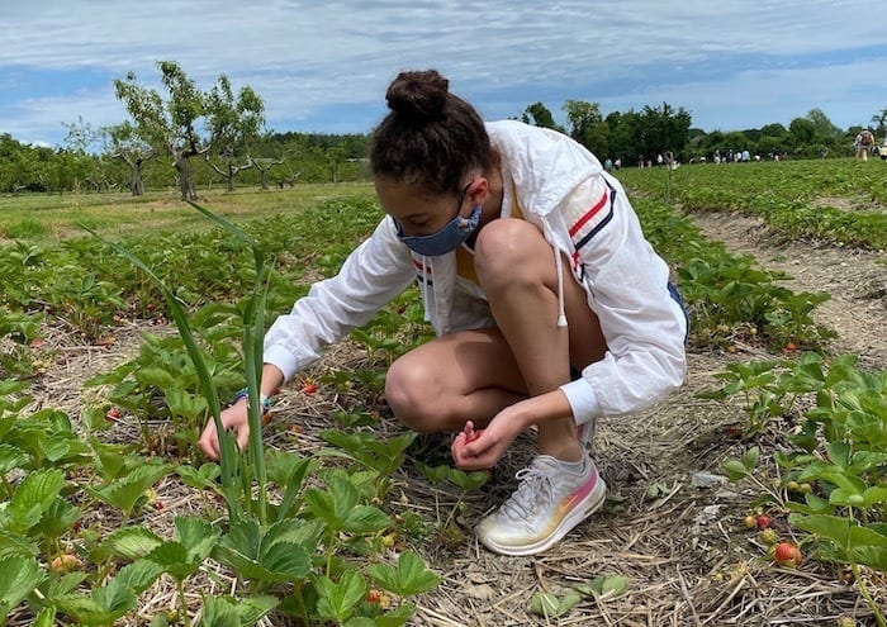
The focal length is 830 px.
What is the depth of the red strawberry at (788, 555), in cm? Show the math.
Endpoints: (773, 554), (802, 554)
True size ≈ 6.1 cm
Size in pixels = 802 - 773 = 29 px
Depth = focal length * true size / size in pixels = 830 * 6.1 / 29 = 174.6 cm
